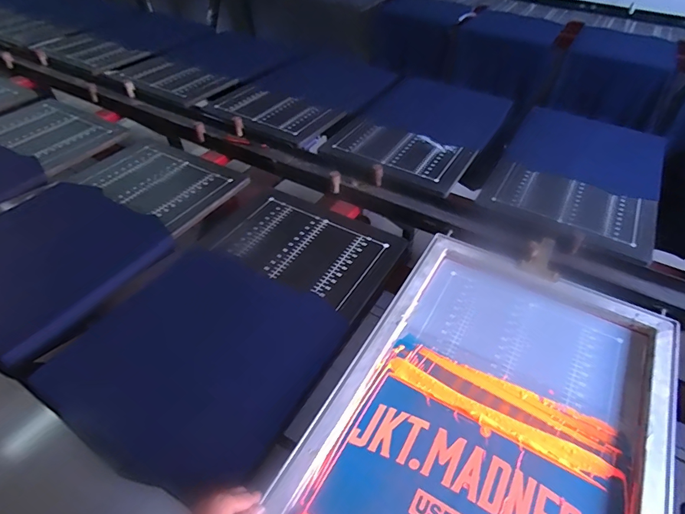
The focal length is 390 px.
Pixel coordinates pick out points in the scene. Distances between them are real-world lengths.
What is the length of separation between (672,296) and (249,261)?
82.3 cm

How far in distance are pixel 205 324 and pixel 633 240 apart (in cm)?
90.6

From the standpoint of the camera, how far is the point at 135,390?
28.51 inches

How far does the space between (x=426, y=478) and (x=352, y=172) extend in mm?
747

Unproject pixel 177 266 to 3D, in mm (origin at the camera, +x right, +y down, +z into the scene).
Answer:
(-300, 17, 755)

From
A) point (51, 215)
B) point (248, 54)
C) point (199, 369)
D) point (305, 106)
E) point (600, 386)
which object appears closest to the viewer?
point (600, 386)

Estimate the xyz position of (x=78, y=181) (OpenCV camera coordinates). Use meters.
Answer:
(-0.644, -0.186, 1.036)

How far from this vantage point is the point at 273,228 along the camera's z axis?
0.911 meters

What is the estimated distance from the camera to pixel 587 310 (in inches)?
26.95

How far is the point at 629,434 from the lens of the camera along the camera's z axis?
1.803ft

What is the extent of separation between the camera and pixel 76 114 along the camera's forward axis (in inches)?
49.51

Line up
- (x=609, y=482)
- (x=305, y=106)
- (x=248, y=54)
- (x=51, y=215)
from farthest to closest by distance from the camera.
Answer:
1. (x=248, y=54)
2. (x=305, y=106)
3. (x=51, y=215)
4. (x=609, y=482)

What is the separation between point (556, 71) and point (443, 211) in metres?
1.247

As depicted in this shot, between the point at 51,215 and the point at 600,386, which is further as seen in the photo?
the point at 51,215

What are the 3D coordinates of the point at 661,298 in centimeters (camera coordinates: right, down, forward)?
(59.8, 7.9, 68.4)

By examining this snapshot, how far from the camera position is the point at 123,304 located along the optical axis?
757mm

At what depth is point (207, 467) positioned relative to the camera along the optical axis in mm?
738

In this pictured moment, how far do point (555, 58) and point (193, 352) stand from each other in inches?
72.27

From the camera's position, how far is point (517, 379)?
2.047ft

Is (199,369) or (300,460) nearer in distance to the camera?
(300,460)

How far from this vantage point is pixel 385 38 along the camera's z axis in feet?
6.440

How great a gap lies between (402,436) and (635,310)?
18.69 inches

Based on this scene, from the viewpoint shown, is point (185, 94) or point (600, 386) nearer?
point (600, 386)
